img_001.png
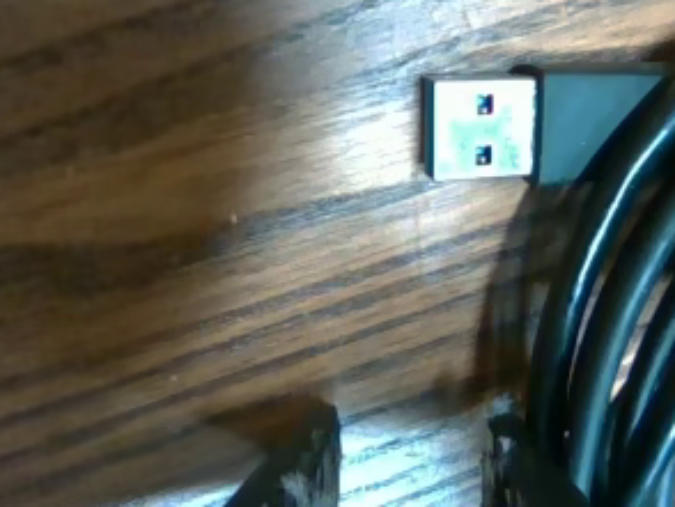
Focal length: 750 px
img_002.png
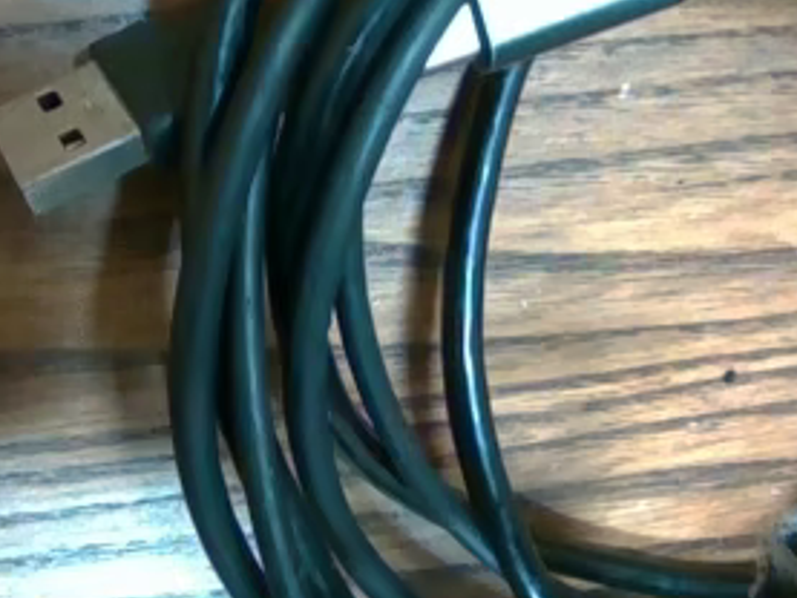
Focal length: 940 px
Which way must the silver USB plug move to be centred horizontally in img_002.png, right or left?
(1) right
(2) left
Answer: (1) right
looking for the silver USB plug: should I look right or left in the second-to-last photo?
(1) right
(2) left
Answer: (1) right
